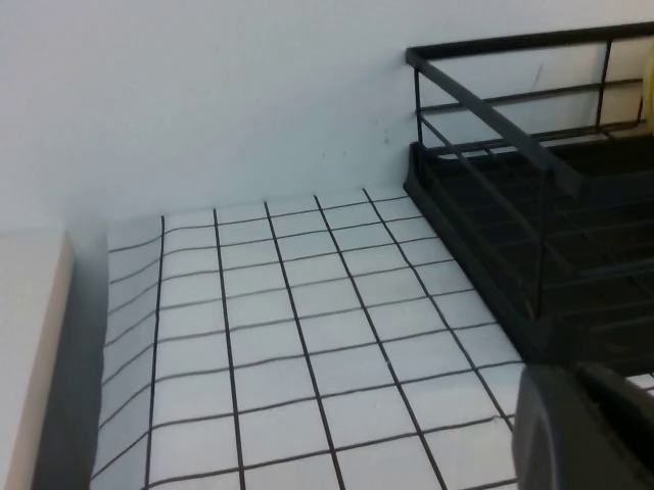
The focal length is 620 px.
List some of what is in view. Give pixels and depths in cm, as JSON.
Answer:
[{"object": "rack", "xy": [530, 204], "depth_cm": 59.2}]

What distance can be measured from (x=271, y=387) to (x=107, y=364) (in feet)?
0.46

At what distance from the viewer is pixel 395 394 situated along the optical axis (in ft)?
1.33

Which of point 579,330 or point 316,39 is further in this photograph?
point 316,39

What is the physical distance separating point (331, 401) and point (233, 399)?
64 mm

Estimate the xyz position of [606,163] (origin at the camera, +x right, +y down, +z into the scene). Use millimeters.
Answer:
(279, -88, 632)

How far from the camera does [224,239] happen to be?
0.60 m

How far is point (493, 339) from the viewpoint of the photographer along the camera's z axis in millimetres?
449

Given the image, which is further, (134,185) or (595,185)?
(134,185)

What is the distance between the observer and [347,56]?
597mm

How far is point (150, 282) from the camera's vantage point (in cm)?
55.0

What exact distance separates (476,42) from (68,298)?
0.50 m

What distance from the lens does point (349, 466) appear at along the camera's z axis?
0.36 meters

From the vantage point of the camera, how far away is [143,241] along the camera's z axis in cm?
61.8

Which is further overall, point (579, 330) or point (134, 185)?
point (134, 185)

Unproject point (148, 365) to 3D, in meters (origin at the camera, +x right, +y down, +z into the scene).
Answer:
(-0.130, 0.083, 0.448)

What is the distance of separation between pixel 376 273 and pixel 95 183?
298 millimetres

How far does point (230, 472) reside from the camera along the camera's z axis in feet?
1.17
